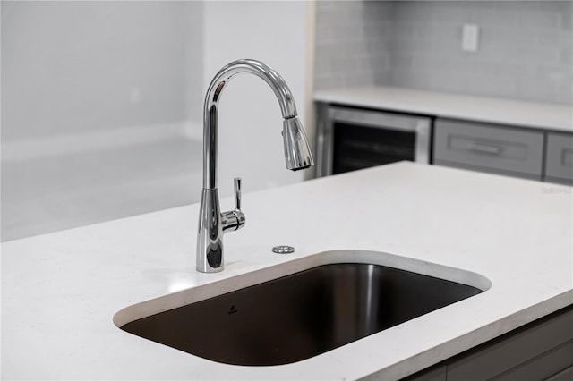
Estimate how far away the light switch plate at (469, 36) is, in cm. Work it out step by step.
Edges: (471, 23), (469, 52)
Actual size: about 14.1 cm
Apparent size = sqrt((471 - 469)^2 + (52 - 23)^2) = 29 px
Focal length: about 890 px
Distance = focal length * actual size / apparent size = 890 * 14.1 / 29 = 432.7 cm
